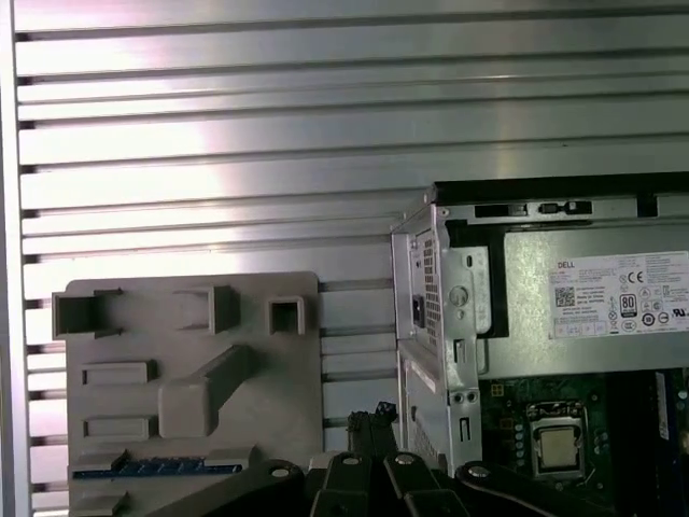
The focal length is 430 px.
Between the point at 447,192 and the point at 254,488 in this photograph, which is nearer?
the point at 254,488

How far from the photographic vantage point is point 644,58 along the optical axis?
0.389 metres

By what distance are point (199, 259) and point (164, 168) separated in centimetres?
8.7

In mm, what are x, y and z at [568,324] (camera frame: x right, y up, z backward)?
(119, -32, -223)

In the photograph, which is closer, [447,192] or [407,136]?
[447,192]

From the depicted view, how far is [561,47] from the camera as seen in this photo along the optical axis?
38.8 cm

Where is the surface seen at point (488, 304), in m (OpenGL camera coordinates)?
(0.072, -0.020, -0.210)

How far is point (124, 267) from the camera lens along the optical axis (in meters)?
0.372

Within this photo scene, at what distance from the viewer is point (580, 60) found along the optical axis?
0.388m

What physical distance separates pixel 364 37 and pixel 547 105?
0.178 m

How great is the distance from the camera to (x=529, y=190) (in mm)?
212

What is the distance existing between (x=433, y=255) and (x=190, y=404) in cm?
15.1

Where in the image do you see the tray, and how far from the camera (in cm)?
(163, 345), 36.5 cm

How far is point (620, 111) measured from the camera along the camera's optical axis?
38.8 centimetres

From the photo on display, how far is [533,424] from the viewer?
0.358 meters

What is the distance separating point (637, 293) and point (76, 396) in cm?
42.0

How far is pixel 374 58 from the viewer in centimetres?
38.4

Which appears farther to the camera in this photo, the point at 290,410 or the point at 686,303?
the point at 290,410
